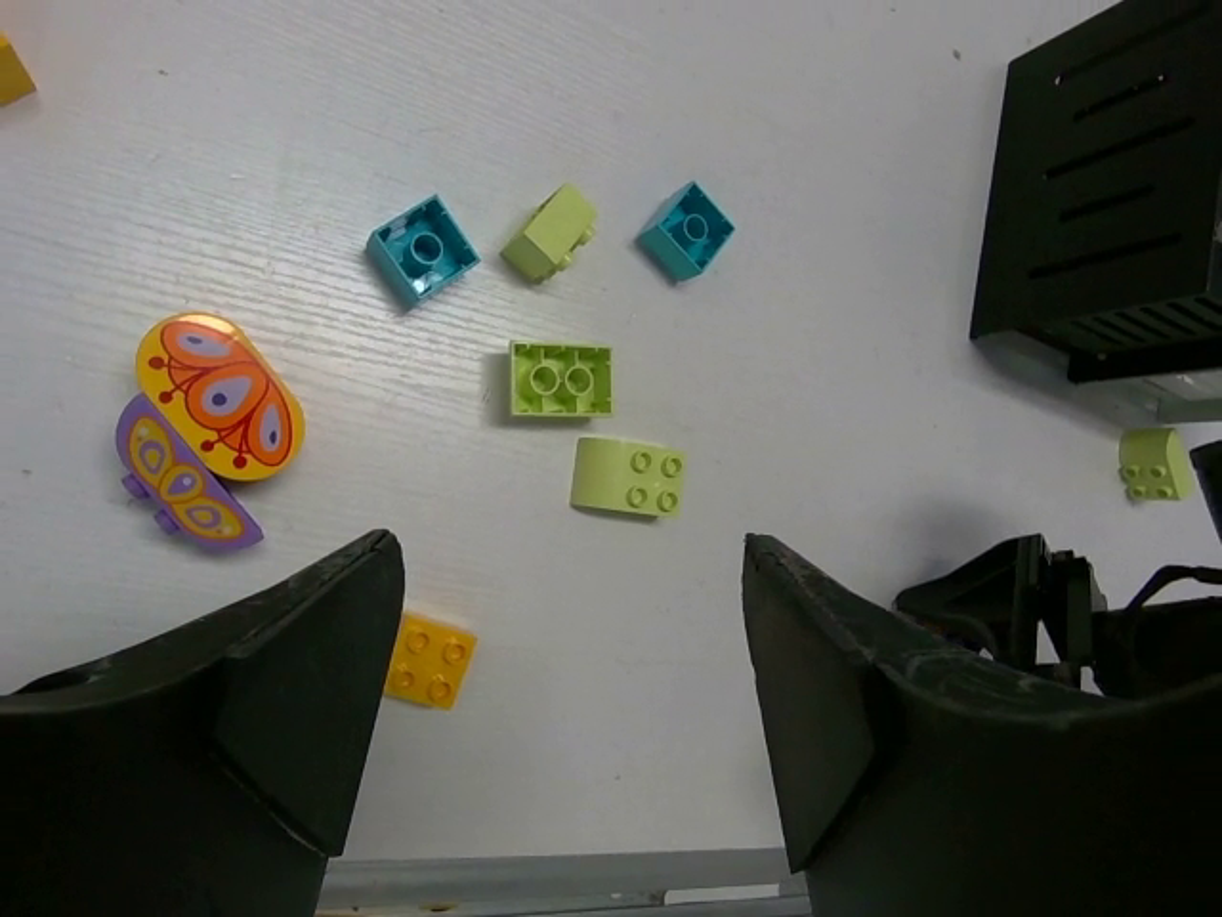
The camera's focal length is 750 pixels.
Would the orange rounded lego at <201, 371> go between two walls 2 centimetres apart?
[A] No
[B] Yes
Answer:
[A] No
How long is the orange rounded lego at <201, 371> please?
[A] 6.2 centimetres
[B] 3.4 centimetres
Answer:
[A] 6.2 centimetres
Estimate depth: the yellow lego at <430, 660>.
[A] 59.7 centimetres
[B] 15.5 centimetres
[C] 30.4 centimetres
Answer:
[C] 30.4 centimetres
